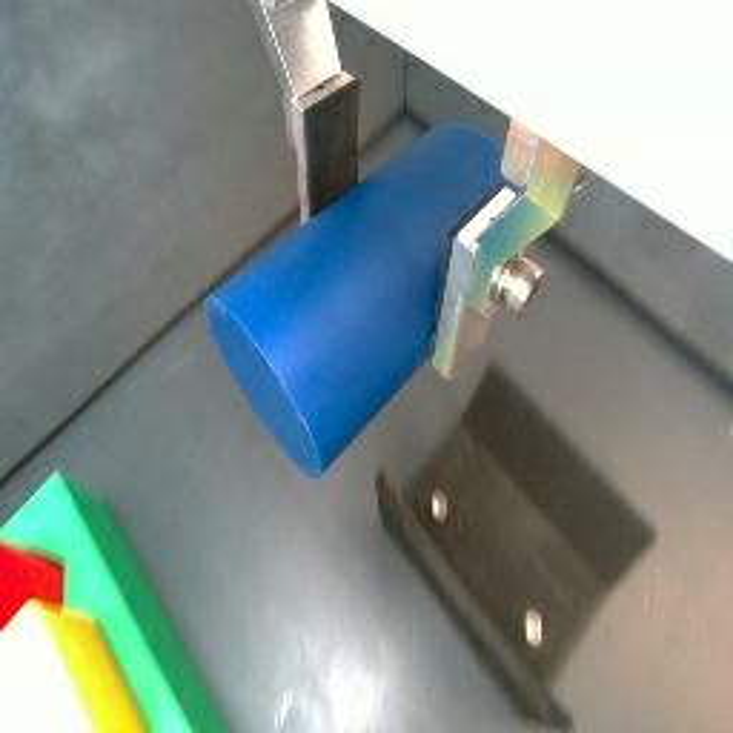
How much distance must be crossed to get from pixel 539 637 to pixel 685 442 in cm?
14.8

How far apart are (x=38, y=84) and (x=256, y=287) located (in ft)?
0.973

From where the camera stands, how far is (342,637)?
0.916ft

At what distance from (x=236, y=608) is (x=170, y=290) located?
0.644 feet

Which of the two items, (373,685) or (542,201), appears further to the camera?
(373,685)

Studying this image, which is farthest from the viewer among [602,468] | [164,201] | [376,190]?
[164,201]

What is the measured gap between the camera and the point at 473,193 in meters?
0.152

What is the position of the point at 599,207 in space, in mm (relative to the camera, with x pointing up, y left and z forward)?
(93, -186, 341)

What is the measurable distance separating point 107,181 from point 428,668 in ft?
1.118

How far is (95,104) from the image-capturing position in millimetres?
325

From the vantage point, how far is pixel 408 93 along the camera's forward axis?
0.429 m

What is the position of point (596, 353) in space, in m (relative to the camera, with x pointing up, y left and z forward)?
(0.009, -0.178, 0.332)

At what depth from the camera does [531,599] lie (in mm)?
270

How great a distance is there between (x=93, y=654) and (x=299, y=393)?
0.181 m

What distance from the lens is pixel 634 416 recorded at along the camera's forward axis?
0.312 meters

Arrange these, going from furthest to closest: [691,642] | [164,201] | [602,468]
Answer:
[164,201] → [602,468] → [691,642]

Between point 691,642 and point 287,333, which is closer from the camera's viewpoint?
point 287,333

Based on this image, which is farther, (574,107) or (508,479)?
(508,479)

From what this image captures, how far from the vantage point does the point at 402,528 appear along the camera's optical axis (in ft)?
0.821

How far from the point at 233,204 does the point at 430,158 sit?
10.17 inches

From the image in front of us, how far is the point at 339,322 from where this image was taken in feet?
0.411

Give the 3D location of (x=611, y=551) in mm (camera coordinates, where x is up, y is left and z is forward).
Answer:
(-80, -150, 263)

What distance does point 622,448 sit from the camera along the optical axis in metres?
0.304
